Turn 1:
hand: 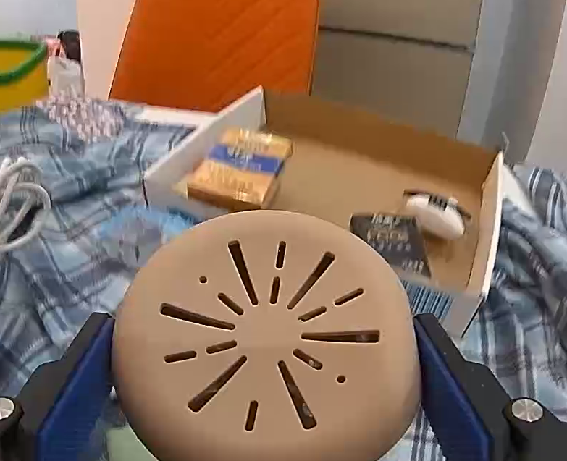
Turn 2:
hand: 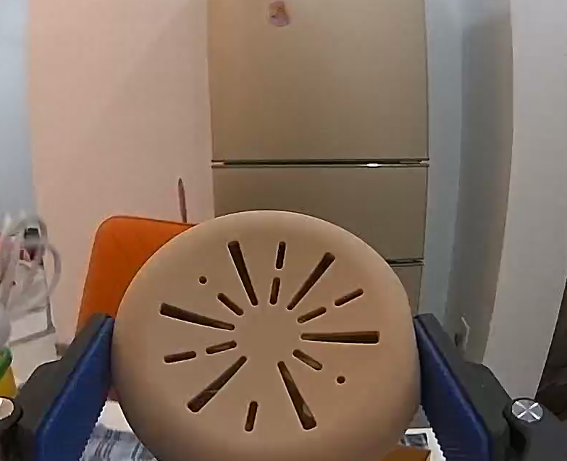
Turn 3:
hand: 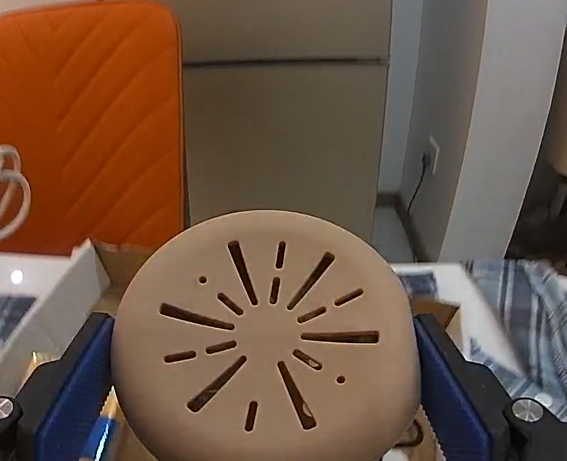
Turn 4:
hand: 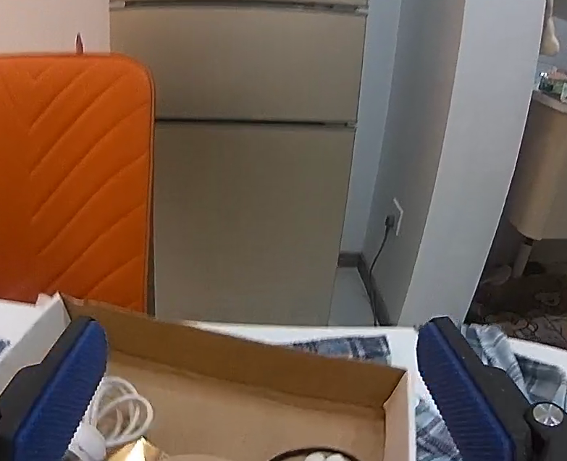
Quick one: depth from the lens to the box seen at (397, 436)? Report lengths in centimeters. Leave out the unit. 22.7
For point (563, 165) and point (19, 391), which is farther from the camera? point (563, 165)
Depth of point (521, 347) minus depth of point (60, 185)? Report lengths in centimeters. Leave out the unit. -15.8
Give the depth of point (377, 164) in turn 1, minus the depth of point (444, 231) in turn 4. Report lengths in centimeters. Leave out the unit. -74.8
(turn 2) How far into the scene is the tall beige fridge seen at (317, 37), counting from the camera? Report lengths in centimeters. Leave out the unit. 93.9
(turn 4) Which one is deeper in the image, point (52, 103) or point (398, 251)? point (398, 251)
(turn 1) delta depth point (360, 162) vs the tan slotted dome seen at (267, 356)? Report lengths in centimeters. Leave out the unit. 29.7
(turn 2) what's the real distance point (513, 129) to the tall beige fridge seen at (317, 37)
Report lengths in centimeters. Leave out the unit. 55.6
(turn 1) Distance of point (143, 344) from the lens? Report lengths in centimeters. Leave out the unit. 9.9
